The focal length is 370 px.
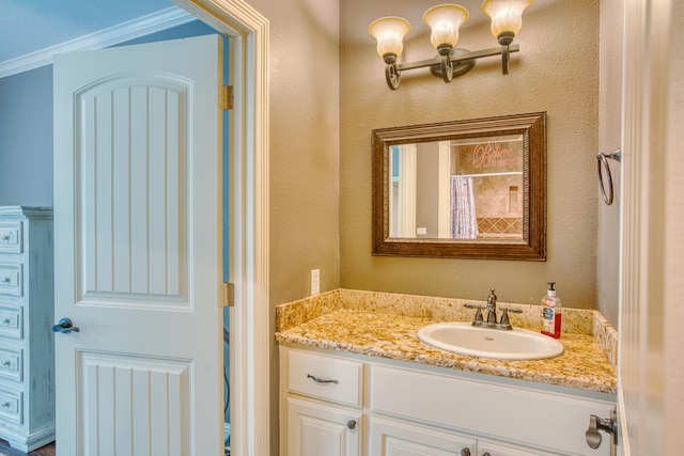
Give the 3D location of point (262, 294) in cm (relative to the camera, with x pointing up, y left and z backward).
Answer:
(-25, 30, -142)

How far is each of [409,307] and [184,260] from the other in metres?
1.05

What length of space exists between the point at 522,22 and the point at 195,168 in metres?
1.52

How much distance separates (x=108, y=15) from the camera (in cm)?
217

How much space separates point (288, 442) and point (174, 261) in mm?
866

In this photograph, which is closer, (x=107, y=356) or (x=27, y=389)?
(x=107, y=356)

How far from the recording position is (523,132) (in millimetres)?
1623

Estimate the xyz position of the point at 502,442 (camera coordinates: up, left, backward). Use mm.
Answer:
(-678, -508, -1176)

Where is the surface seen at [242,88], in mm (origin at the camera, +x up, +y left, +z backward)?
(527, 376, -1400)

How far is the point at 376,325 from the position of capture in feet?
5.46

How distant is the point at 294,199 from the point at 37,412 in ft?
7.25

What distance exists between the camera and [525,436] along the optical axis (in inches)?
44.9

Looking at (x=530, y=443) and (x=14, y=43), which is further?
(x=14, y=43)

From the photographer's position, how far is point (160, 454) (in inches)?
58.6

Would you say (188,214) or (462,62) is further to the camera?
(462,62)

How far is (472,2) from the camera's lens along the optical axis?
67.7 inches

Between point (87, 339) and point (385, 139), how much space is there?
160 centimetres

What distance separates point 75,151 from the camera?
1.55 meters

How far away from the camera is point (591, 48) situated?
152 cm

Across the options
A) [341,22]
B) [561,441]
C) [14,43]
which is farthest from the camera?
[14,43]

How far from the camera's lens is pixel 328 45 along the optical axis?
6.26ft

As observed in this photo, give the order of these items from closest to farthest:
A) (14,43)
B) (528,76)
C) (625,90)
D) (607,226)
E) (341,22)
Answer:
(625,90) → (607,226) → (528,76) → (341,22) → (14,43)

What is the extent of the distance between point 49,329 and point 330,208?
2.00 m
